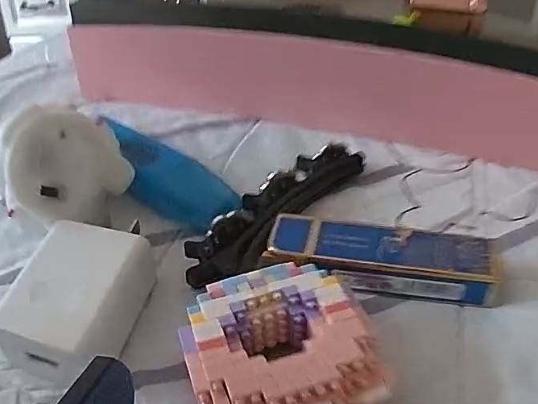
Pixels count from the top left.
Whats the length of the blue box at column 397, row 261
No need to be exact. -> Roughly 8 cm.
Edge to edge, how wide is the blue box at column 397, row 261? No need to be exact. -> Roughly 2 cm.
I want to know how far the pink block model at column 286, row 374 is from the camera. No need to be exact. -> Roughly 12 cm.
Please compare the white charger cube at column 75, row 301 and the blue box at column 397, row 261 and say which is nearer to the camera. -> The white charger cube.
